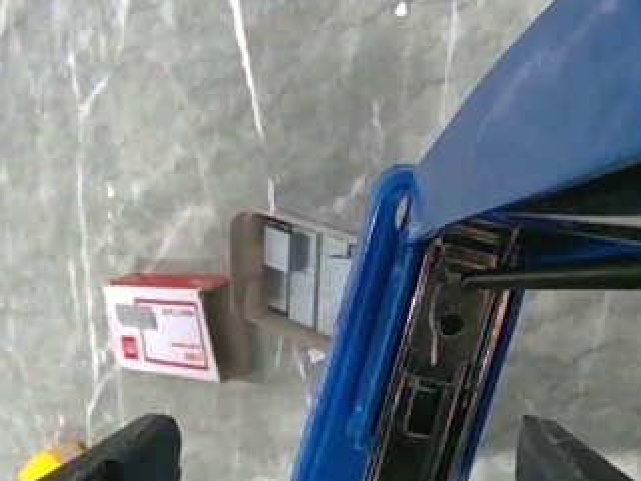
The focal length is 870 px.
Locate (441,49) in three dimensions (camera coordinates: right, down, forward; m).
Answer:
(0.035, -0.054, 0.252)

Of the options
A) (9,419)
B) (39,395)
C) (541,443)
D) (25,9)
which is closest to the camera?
(541,443)

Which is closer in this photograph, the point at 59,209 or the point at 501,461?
the point at 501,461

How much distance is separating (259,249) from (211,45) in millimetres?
76

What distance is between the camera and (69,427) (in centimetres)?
45.5

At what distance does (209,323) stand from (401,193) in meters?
0.183

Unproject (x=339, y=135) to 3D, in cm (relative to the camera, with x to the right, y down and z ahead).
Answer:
(0.7, -3.3, 28.6)

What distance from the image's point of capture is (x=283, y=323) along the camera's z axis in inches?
12.43

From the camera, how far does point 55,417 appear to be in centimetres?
46.4

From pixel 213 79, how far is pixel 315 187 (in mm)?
60

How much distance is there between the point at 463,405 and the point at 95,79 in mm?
268

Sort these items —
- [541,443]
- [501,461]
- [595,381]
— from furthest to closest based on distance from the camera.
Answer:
[501,461], [595,381], [541,443]

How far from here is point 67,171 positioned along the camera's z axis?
0.404m

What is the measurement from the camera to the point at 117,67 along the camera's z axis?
362 mm

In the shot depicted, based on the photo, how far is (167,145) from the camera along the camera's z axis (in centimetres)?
35.0

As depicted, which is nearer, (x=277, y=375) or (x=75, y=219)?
(x=277, y=375)

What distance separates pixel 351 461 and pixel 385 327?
2.7cm

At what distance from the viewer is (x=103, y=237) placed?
1.294 ft

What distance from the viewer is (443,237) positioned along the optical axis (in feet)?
0.488

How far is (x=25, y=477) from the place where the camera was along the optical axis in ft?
1.477

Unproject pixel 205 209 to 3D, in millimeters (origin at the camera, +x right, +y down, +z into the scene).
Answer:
(-44, -11, 341)

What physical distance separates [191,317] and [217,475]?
0.268ft

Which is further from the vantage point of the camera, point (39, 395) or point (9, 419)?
point (9, 419)
